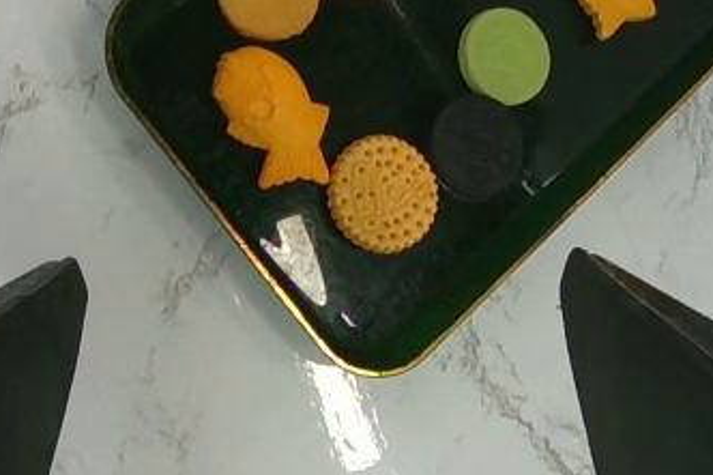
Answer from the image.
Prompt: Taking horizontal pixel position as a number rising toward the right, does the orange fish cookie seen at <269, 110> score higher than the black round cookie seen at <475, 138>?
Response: no

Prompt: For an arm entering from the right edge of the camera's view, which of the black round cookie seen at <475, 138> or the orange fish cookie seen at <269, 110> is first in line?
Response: the black round cookie

